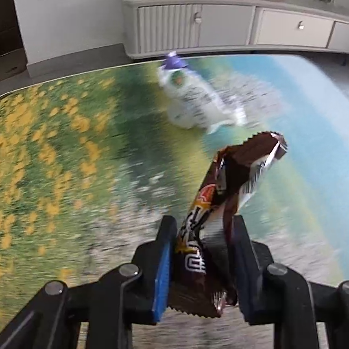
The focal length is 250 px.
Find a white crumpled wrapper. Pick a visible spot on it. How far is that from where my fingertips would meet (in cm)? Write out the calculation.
Where the fingertips would meet: pixel (202, 222), depth ~ 13.1 cm
White crumpled wrapper: pixel (194, 99), depth ~ 24.1 cm
Ahead = object depth - fingertip depth = 24.1 - 13.1 = 11.0 cm
Right of the fingertips ~ -0.8 cm
Down from the fingertips ~ -9.2 cm
Total distance = sqrt(ahead**2 + right**2 + down**2) = sqrt(11.0**2 + (-0.8)**2 + (-9.2)**2) = 14.4 cm
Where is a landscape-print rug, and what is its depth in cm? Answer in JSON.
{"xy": [44, 168], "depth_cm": 22.0}
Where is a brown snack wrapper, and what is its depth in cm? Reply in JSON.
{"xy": [227, 181], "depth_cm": 11.4}
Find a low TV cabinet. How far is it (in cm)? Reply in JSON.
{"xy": [248, 22], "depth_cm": 112.4}
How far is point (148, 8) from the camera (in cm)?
91.1
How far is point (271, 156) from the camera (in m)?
0.119
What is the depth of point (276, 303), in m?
0.065
